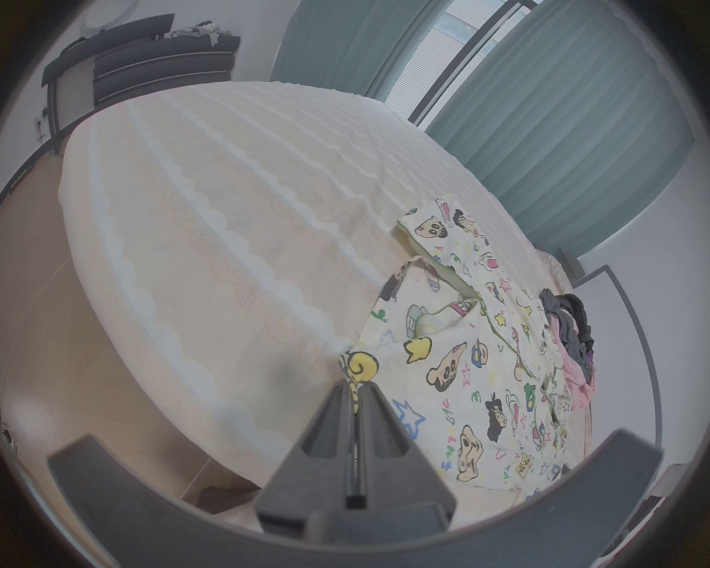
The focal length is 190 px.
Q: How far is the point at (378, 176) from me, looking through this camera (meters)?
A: Looks like 0.289 m.
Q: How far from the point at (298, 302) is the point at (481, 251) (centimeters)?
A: Somewhere around 33.0 cm.
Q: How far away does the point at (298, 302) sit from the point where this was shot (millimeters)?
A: Roughly 130 mm from the viewpoint.
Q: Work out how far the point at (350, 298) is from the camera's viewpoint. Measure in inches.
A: The point at (350, 298) sits about 6.0 in away.
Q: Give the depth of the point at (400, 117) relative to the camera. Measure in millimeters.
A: It's 884 mm away.
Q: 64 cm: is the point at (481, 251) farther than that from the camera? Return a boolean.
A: False
